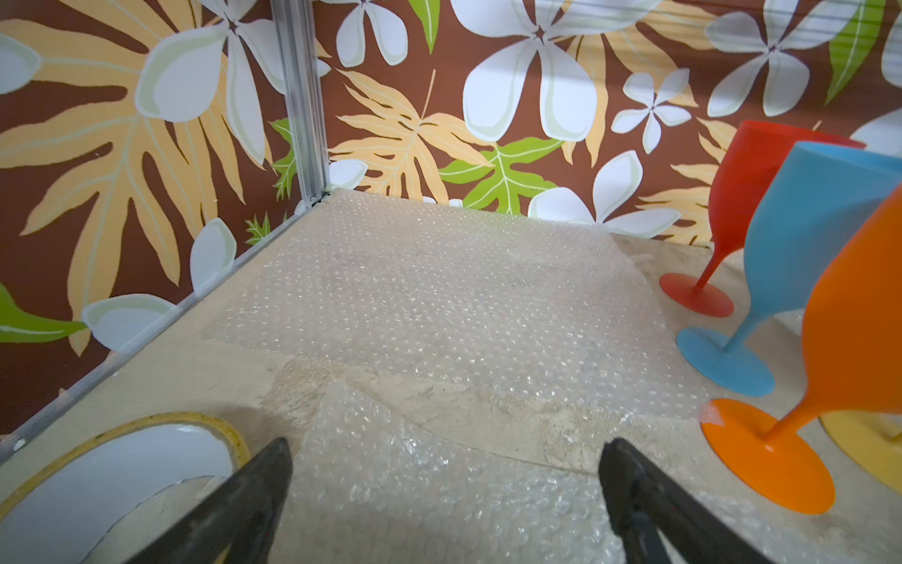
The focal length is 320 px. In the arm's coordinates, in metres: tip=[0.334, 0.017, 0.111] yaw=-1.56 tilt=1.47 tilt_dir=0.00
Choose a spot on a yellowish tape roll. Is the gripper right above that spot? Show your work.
Yellowish tape roll: pixel (230, 430)
Going straight down, the gripper lands: below the image
Error right in the image ≈ -0.097 m
Error up in the image ≈ 0.035 m
Image right, in the arm's axes = (cos(yaw), sin(yaw)) = (cos(-1.56), sin(-1.56)) = (0.011, -1.000)
Image up, in the arm's axes = (-sin(yaw), cos(yaw)) = (1.000, 0.011)
Move = error right × image right + error up × image up = -0.097 × (0.011, -1.000) + 0.035 × (1.000, 0.011) = (0.034, 0.097) m
Goal = tip + move = (0.334, 0.017) + (0.034, 0.097) = (0.368, 0.114) m
Length of the move = √(0.034² + 0.097²) = 0.103 m
Lined up (within 0.02 m)? 0.103 ≥ 0.02, so no
